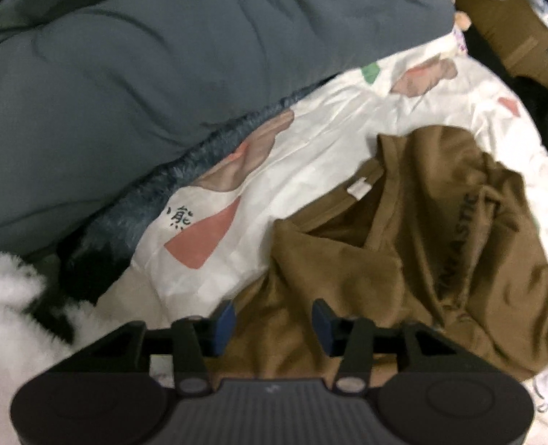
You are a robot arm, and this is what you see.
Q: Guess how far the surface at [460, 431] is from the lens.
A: 3.1 centimetres
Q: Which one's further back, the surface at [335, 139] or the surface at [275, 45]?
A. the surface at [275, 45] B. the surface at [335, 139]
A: B
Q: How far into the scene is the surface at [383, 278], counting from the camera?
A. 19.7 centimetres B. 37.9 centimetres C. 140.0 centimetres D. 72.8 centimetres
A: A
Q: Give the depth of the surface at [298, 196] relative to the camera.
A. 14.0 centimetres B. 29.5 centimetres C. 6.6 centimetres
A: B
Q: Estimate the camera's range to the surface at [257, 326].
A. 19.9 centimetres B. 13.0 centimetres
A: A
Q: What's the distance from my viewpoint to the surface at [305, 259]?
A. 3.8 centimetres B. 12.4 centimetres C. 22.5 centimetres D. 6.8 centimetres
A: C
